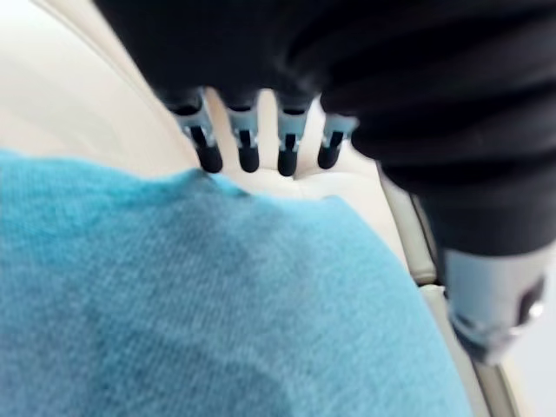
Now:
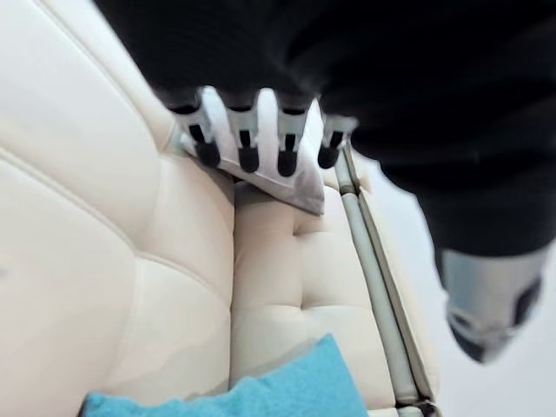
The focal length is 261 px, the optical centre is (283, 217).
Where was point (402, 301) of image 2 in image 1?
hidden
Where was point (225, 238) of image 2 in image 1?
hidden
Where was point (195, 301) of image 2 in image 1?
[112, 81]
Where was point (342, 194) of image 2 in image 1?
hidden
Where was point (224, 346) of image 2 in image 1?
hidden
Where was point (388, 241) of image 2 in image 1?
hidden
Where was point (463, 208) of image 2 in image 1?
on the gripper
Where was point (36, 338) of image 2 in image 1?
out of view
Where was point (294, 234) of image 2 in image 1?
hidden
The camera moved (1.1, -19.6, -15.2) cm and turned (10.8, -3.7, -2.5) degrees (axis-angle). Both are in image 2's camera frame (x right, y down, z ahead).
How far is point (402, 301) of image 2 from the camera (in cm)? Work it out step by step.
Same point in image 1: hidden, so can't triangulate
Depth by eye ≈ 61.5 cm
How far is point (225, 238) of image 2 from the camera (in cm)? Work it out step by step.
Same point in image 1: hidden, so can't triangulate
Depth by eye ≈ 55.2 cm
